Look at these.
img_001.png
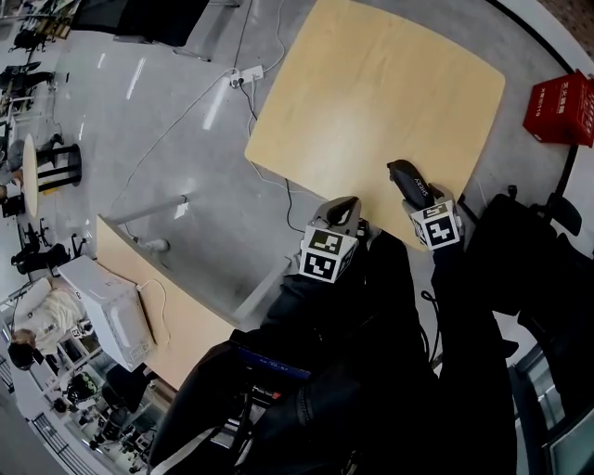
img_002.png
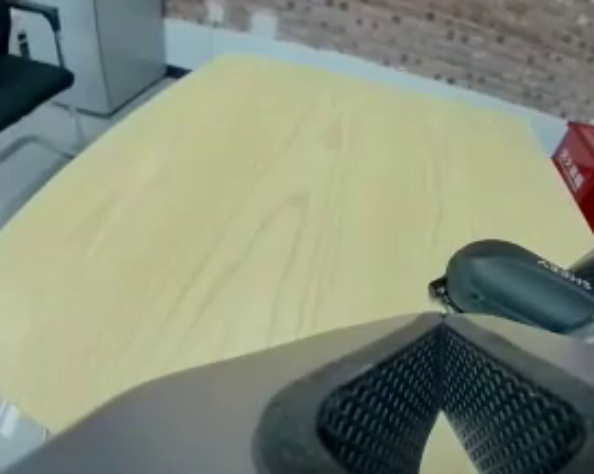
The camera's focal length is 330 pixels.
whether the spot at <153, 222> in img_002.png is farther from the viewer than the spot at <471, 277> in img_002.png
Yes.
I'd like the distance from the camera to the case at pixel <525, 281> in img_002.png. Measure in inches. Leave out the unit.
7.3
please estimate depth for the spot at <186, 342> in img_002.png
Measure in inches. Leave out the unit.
9.5
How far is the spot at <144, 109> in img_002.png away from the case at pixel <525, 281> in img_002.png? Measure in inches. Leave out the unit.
18.4
